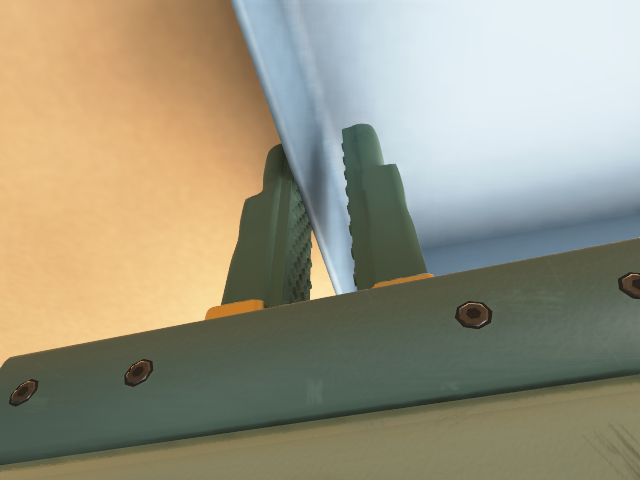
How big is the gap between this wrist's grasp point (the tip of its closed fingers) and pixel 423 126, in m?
0.04

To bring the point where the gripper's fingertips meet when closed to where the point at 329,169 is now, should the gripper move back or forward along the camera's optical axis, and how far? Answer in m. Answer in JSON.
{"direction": "forward", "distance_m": 0.019}

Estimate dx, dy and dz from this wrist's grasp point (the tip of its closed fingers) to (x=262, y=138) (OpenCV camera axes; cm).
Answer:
(-2.5, -1.3, 2.6)

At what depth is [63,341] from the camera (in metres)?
0.27

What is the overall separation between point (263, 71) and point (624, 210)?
0.16 m

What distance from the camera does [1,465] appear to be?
0.208 ft

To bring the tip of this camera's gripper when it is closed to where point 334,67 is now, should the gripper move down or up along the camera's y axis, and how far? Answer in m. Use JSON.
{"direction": "up", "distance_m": 0.031}

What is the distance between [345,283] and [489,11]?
100 mm

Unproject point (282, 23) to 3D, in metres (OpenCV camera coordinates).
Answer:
(-0.011, -0.065, 0.131)

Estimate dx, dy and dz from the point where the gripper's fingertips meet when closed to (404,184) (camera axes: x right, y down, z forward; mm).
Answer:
(32, 5, 28)

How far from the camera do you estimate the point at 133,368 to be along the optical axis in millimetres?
68

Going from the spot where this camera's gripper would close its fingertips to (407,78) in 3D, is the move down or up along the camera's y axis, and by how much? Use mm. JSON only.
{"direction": "up", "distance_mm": 28}

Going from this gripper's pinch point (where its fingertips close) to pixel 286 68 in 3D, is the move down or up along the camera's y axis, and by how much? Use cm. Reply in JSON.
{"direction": "up", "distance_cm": 2.2}

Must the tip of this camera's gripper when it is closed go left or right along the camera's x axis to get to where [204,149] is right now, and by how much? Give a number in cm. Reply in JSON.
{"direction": "left", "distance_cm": 5.0}

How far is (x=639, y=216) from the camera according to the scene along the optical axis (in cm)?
17.5

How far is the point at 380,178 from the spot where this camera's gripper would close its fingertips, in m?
0.04

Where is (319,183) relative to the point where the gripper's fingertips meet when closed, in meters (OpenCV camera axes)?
(-0.002, 0.009, -0.006)

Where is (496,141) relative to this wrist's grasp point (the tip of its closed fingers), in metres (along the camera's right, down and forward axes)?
(0.064, -0.009, 0.013)

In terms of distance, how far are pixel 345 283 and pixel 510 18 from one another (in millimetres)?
102

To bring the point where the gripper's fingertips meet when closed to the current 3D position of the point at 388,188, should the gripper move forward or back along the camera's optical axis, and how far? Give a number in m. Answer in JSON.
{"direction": "back", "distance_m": 0.042}
